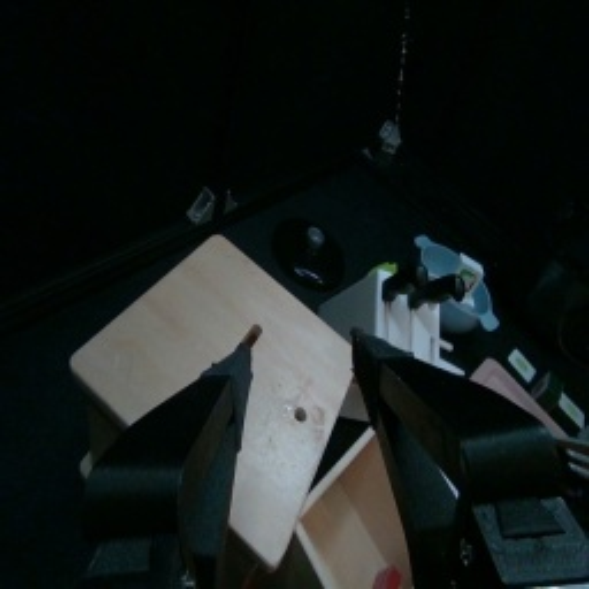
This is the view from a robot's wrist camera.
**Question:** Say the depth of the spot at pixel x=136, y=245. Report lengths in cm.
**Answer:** 38.7

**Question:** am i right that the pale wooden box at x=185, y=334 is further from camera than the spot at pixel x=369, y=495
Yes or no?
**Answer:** no

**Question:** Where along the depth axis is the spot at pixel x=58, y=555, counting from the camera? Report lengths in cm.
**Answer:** 24.0

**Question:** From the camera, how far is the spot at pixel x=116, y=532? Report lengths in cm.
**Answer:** 7.0

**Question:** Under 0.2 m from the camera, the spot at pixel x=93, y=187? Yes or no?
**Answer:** no

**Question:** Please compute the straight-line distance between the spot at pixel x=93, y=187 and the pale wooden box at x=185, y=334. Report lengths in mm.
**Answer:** 170

